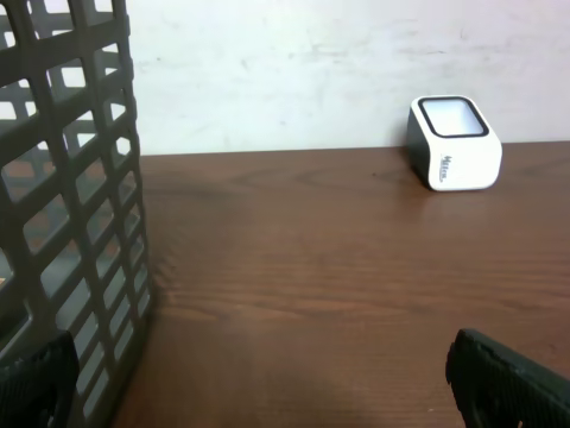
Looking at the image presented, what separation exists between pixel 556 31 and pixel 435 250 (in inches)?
15.51

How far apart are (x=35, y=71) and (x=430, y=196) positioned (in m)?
0.447

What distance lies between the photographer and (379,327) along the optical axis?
31.2 cm

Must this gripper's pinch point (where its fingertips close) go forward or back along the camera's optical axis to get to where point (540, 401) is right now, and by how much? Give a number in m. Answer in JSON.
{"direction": "back", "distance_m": 0.029}

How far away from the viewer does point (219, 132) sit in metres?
0.598

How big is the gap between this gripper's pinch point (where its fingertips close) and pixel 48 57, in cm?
13.2

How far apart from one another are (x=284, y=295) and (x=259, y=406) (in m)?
0.105

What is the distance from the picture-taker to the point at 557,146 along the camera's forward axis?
613 millimetres

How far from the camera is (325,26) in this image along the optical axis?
52.8 centimetres

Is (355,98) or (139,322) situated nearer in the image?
(139,322)

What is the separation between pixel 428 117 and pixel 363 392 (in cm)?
37.1

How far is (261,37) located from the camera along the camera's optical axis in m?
0.530

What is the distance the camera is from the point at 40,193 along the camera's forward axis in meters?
0.144

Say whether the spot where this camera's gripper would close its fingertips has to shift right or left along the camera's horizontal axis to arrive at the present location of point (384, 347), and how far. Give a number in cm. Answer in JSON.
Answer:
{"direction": "right", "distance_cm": 8.2}

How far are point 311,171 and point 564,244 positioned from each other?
29.9 cm

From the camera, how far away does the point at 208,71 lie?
0.549 metres

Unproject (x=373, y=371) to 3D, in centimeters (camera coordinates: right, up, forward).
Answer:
(6.2, -11.2, 27.7)

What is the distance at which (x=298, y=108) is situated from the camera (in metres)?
0.584

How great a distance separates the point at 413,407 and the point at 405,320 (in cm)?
7.6

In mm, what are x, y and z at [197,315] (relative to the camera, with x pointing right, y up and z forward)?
(-74, -86, 321)

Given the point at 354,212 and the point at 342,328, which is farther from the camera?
the point at 354,212

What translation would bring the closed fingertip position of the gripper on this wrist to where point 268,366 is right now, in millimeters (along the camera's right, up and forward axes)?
(-5, -77, 185)

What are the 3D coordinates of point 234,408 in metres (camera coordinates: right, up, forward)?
(-0.034, -0.129, 0.253)

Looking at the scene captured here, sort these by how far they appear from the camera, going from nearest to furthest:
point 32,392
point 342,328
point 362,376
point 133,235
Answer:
point 32,392
point 133,235
point 362,376
point 342,328

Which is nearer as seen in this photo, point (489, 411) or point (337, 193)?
point (489, 411)

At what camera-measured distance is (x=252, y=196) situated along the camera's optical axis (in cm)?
49.3

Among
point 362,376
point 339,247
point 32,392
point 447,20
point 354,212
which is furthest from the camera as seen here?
point 447,20
